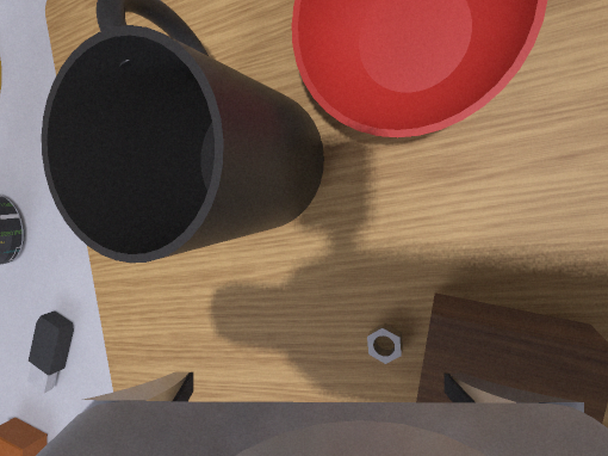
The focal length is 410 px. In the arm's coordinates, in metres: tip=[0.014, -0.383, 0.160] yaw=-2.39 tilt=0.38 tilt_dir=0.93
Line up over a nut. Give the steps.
Nut: at (378, 350)
Where the gripper would land: (360, 319)
Gap right in the picture: about 0.010 m
Gap up in the picture: about -0.014 m
Picture right, in the arm's axes = (cos(yaw), sin(yaw)) = (cos(-2.39), sin(-2.39)) = (-0.731, -0.683)
Picture up, in the arm's axes = (-sin(yaw), cos(yaw)) = (0.683, -0.731)
Move = gap right * picture right + gap up * picture up = 0.010 * (-0.731, -0.683) + (-0.014) * (0.683, -0.731) = (-0.017, 0.003) m
Target = tip + move = (0.014, -0.383) + (-0.017, 0.003) = (-0.003, -0.380) m
Distance to move = sqrt((-0.017)^2 + 0.003^2) = 0.017 m
Already lined up (within 0.02 m)? 0.017 < 0.02, so yes
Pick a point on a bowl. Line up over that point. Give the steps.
Bowl: at (415, 30)
Where the gripper would land: (360, 319)
Gap right in the picture: about 0.023 m
Gap up in the picture: about 0.140 m
Picture right, in the arm's axes = (cos(yaw), sin(yaw)) = (cos(-2.39), sin(-2.39)) = (-0.731, -0.683)
Picture up, in the arm's axes = (-sin(yaw), cos(yaw)) = (0.683, -0.731)
Move = gap right * picture right + gap up * picture up = 0.023 * (-0.731, -0.683) + 0.140 * (0.683, -0.731) = (0.079, -0.118) m
Target = tip + move = (0.014, -0.383) + (0.079, -0.118) = (0.093, -0.501) m
Distance to move = sqrt(0.079^2 + (-0.118)^2) = 0.142 m
Already lined up (within 0.02 m)? 0.142 >= 0.02, so no
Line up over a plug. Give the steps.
Plug: at (49, 350)
Where the gripper would land: (360, 319)
Gap right in the picture: about -0.219 m
Gap up in the picture: about -0.047 m
Picture right, in the arm's axes = (cos(yaw), sin(yaw)) = (cos(-2.39), sin(-2.39)) = (-0.731, -0.683)
Picture up, in the arm's axes = (-sin(yaw), cos(yaw)) = (0.683, -0.731)
Move = gap right * picture right + gap up * picture up = -0.219 * (-0.731, -0.683) + (-0.047) * (0.683, -0.731) = (0.128, 0.184) m
Target = tip + move = (0.014, -0.383) + (0.128, 0.184) = (0.142, -0.199) m
Distance to move = sqrt(0.128^2 + 0.184^2) = 0.224 m
Already lined up (within 0.02 m)? 0.224 >= 0.02, so no
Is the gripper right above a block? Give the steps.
Block: at (516, 352)
Where the gripper would land: (360, 319)
Gap right in the picture: about 0.068 m
Gap up in the picture: about 0.007 m, ignoring height (the point only appears below the landing spot because of the viewpoint)
Picture right, in the arm's axes = (cos(yaw), sin(yaw)) = (cos(-2.39), sin(-2.39)) = (-0.731, -0.683)
Picture up, in the arm's axes = (-sin(yaw), cos(yaw)) = (0.683, -0.731)
Move = gap right * picture right + gap up * picture up = 0.068 * (-0.731, -0.683) + 0.007 * (0.683, -0.731) = (-0.045, -0.052) m
Target = tip + move = (0.014, -0.383) + (-0.045, -0.052) = (-0.031, -0.435) m
Distance to move = sqrt((-0.045)^2 + (-0.052)^2) = 0.069 m
Lined up (within 0.02 m)? 0.069 >= 0.02, so no
